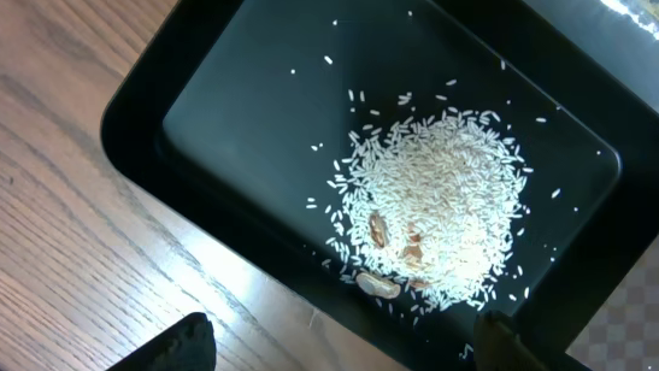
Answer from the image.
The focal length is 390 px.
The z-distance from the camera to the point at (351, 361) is 9.9 inches.
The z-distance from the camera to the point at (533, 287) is 9.6 inches.
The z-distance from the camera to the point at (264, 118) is 9.1 inches.
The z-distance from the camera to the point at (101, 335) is 9.7 inches.
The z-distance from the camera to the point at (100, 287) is 9.5 inches.
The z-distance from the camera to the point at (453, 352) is 9.7 inches.
